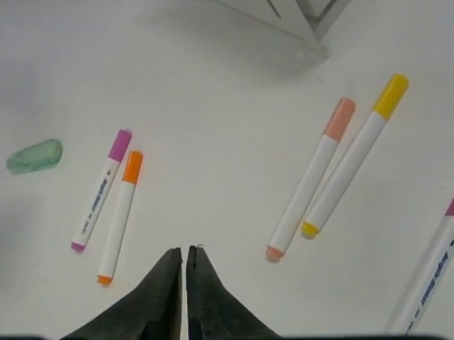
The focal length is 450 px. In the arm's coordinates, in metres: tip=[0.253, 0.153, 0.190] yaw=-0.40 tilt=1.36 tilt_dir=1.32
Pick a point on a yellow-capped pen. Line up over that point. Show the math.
Yellow-capped pen: at (331, 193)
Spot straight below the gripper: (340, 325)
Gap right in the picture ≈ 0.008 m
Gap up in the picture ≈ 0.085 m
Picture right, in the arm's axes = (cos(yaw), sin(yaw)) = (cos(-0.40), sin(-0.40)) = (0.921, -0.389)
Picture up, in the arm's axes = (-sin(yaw), cos(yaw)) = (0.389, 0.921)
Move = gap right * picture right + gap up * picture up = 0.008 * (0.921, -0.389) + 0.085 * (0.389, 0.921) = (0.040, 0.075) m
Goal = tip + move = (0.253, 0.153) + (0.040, 0.075) = (0.293, 0.228) m
Distance to move = sqrt(0.040^2 + 0.075^2) = 0.085 m
Lined up to begin with (within 0.02 m)? 0.085 >= 0.02, so no
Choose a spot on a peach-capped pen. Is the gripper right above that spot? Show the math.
Peach-capped pen: at (343, 111)
Spot straight below the gripper: (340, 325)
Gap right in the picture ≈ 0.025 m
Gap up in the picture ≈ 0.141 m
Picture right, in the arm's axes = (cos(yaw), sin(yaw)) = (cos(-0.40), sin(-0.40)) = (0.921, -0.389)
Picture up, in the arm's axes = (-sin(yaw), cos(yaw)) = (0.389, 0.921)
Move = gap right * picture right + gap up * picture up = 0.025 * (0.921, -0.389) + 0.141 * (0.389, 0.921) = (0.078, 0.120) m
Goal = tip + move = (0.253, 0.153) + (0.078, 0.120) = (0.331, 0.273) m
Distance to move = sqrt(0.078^2 + 0.120^2) = 0.143 m
Lined up (within 0.02 m)? 0.143 >= 0.02, so no
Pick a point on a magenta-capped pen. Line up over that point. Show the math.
Magenta-capped pen: at (123, 138)
Spot straight below the gripper: (340, 325)
Gap right in the picture ≈ -0.176 m
Gap up in the picture ≈ 0.188 m
Picture right, in the arm's axes = (cos(yaw), sin(yaw)) = (cos(-0.40), sin(-0.40)) = (0.921, -0.389)
Picture up, in the arm's axes = (-sin(yaw), cos(yaw)) = (0.389, 0.921)
Move = gap right * picture right + gap up * picture up = -0.176 * (0.921, -0.389) + 0.188 * (0.389, 0.921) = (-0.089, 0.242) m
Goal = tip + move = (0.253, 0.153) + (-0.089, 0.242) = (0.164, 0.395) m
Distance to move = sqrt((-0.089)^2 + 0.242^2) = 0.258 m
Lined up to begin with (within 0.02 m)? 0.258 >= 0.02, so no
